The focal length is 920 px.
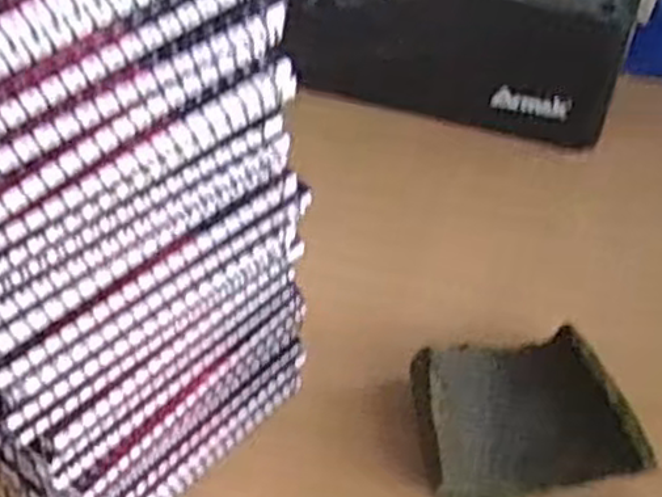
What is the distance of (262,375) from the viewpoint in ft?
1.356

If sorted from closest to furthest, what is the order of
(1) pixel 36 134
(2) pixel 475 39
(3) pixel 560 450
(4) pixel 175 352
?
1. (1) pixel 36 134
2. (4) pixel 175 352
3. (3) pixel 560 450
4. (2) pixel 475 39

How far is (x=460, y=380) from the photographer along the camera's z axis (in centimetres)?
41.2

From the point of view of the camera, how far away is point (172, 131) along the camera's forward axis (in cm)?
27.3

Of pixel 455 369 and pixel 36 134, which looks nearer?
pixel 36 134

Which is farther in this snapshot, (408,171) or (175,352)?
(408,171)

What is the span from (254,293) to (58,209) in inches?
4.83

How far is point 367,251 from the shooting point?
0.506 metres

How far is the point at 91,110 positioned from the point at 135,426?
15.3cm

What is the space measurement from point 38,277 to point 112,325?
0.132 feet

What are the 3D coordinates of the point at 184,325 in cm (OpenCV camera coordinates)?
(-5.5, 2.9, 34.1)

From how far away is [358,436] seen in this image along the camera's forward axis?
436 mm

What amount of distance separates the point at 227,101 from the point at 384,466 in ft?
0.687

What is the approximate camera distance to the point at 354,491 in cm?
41.2

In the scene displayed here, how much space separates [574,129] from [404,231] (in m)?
0.115

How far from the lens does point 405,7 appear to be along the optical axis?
20.56 inches

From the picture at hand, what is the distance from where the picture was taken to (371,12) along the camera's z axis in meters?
0.528

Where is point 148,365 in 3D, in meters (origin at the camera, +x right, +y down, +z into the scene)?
(-0.068, 0.044, 0.338)

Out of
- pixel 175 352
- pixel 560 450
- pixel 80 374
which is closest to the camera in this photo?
pixel 80 374

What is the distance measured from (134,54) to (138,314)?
0.100m

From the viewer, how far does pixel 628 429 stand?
0.395m

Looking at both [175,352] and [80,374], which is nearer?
[80,374]

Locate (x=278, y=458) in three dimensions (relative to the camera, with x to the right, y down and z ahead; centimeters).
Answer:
(-2.5, 9.9, 42.6)
